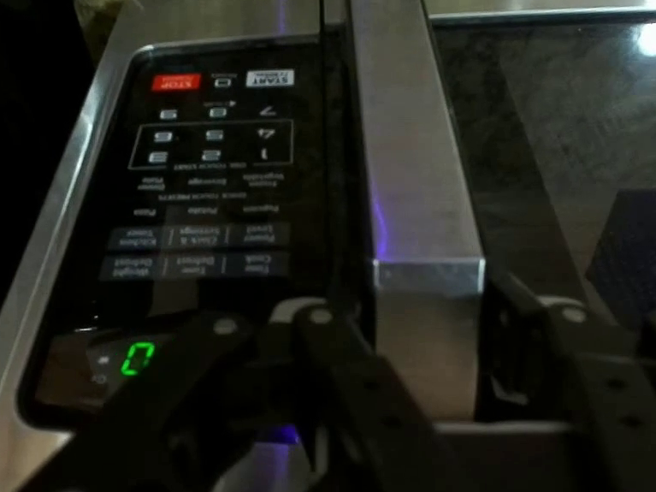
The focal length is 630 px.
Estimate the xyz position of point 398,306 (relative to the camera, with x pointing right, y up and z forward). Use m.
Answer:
(0.016, -0.014, 0.145)

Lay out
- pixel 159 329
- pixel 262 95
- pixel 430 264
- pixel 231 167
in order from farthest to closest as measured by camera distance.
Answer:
pixel 262 95, pixel 231 167, pixel 159 329, pixel 430 264

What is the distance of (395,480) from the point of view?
76mm

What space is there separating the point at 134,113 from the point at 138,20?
0.072 metres

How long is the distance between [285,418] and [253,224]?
9.4 cm

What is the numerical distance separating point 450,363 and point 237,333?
2.31 inches

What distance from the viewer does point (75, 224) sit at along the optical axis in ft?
0.685

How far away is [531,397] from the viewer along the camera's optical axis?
139mm

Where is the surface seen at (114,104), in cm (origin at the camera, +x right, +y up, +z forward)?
(-8.7, 5.8, 25.0)

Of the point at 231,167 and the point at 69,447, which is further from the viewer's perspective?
the point at 231,167

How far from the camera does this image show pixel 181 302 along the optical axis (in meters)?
0.186

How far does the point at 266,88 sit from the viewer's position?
25.5 centimetres

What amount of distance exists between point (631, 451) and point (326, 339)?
53 millimetres

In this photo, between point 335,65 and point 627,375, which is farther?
point 335,65

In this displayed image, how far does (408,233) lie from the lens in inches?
5.75

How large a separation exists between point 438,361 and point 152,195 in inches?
4.63

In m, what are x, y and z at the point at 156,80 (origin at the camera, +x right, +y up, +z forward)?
(-0.073, 0.071, 0.262)

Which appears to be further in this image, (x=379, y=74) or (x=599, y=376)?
(x=379, y=74)

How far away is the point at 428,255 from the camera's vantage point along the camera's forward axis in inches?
5.60

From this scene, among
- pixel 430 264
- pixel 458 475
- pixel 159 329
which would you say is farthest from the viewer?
pixel 159 329

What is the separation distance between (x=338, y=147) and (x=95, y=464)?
0.163 metres

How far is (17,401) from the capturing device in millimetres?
166

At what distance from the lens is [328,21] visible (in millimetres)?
283
